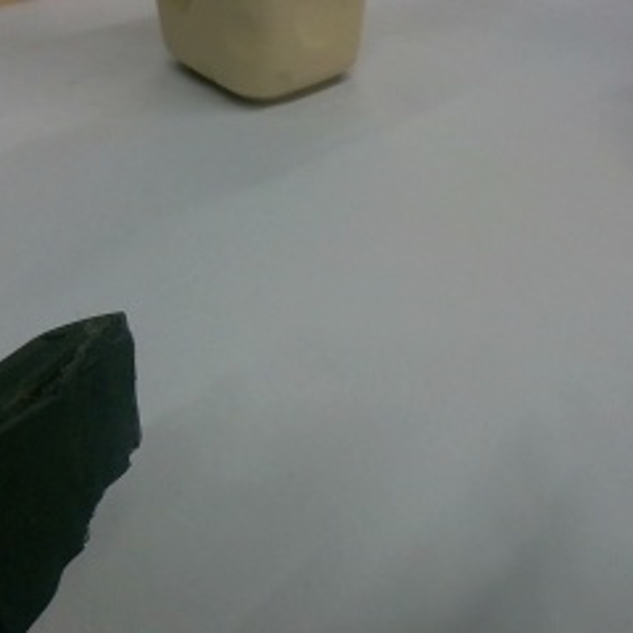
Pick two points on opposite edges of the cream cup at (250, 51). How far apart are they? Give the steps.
Actual size ≈ 9.3 cm
Edges: (170, 51), (357, 51)
Size in the image = 357 - 170 = 187 px
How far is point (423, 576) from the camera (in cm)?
13.2
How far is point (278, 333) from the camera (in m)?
0.18
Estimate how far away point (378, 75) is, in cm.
31.4
